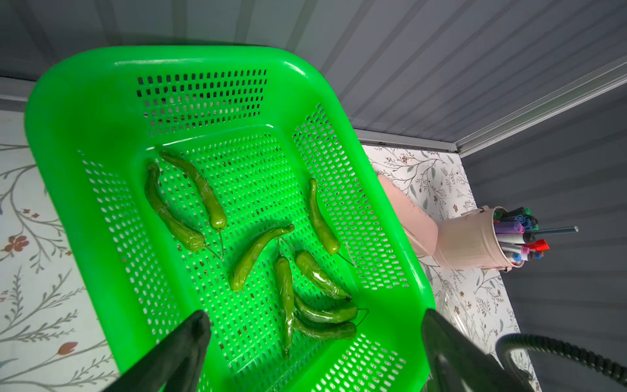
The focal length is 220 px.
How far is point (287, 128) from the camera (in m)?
0.327
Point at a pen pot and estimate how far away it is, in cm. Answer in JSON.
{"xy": [467, 248], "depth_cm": 37.6}
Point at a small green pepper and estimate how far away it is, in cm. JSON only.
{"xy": [242, 270], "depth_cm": 23.8}
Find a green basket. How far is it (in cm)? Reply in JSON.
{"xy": [240, 106], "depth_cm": 27.8}
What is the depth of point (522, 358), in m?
0.479
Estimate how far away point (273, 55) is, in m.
0.247
